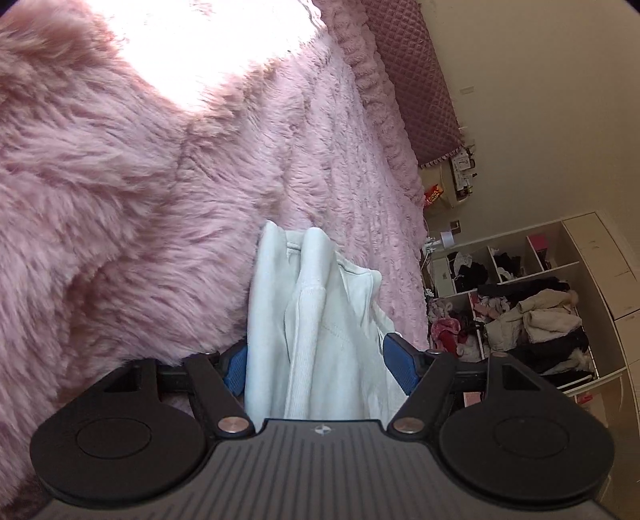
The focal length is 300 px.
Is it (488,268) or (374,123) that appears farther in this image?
(488,268)

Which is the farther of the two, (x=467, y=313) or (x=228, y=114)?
(x=467, y=313)

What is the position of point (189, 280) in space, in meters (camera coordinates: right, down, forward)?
(-0.045, 0.004, 0.097)

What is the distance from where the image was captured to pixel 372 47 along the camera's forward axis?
114.7 cm

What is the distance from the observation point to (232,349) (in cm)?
10.2

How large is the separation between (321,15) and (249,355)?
4.151ft

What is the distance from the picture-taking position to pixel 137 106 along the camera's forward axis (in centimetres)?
8.1

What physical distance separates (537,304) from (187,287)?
2594 millimetres

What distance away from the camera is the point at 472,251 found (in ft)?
8.840

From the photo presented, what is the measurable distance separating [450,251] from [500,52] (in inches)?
74.94

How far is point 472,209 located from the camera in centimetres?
236.7

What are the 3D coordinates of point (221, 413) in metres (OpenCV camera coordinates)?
(-0.025, 0.036, 0.066)

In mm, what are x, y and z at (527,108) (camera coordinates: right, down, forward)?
(1552, -1206, 1594)

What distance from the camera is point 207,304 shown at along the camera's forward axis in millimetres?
101

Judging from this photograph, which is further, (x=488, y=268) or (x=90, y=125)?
(x=488, y=268)

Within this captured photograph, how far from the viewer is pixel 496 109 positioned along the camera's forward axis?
1678 millimetres

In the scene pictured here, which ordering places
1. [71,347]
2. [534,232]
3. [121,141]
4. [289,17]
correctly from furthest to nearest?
[534,232] > [289,17] > [121,141] > [71,347]

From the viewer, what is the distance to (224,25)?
0.491 feet

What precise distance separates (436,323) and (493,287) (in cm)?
63.5

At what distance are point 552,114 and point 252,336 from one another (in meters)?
2.629

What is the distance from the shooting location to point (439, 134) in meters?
1.683

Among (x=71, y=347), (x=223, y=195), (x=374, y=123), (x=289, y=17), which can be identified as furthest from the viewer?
(x=374, y=123)

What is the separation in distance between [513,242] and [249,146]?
3.132 metres
